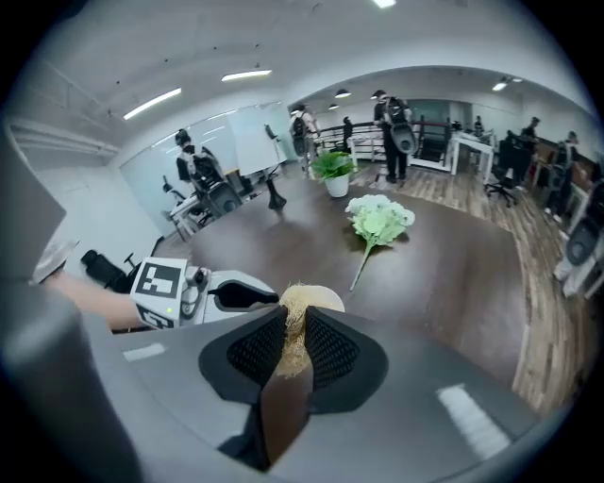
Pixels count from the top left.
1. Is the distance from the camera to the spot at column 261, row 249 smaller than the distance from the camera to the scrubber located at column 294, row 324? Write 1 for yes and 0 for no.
0
